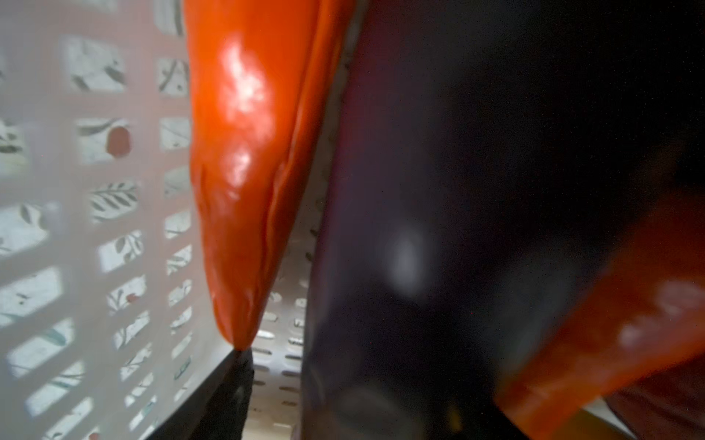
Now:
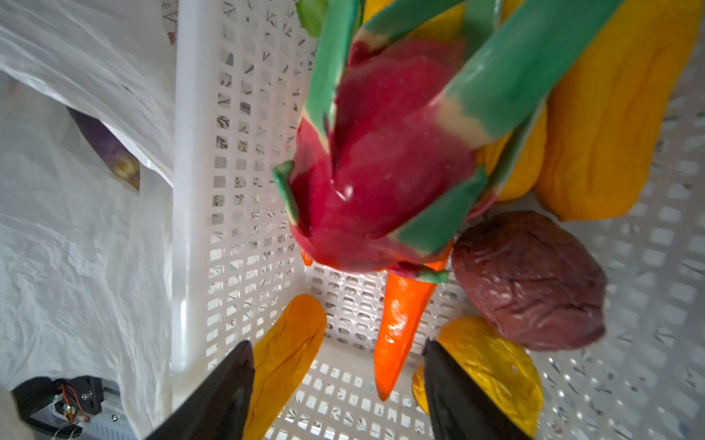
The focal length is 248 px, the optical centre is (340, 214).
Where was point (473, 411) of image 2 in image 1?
on the gripper
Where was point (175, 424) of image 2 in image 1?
on the gripper
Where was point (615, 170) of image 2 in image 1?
out of view
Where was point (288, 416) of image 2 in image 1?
out of view
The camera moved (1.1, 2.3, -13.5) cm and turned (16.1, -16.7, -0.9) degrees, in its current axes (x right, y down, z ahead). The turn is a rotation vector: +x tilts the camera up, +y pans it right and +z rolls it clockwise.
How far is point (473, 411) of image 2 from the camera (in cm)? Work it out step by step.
Match in image 1: it moves with the camera, so can't triangulate
Estimated depth ~ 6.1 cm
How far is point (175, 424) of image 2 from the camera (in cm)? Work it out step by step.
Match in image 1: it moves with the camera, so can't triangulate
Estimated depth ~ 5.9 cm
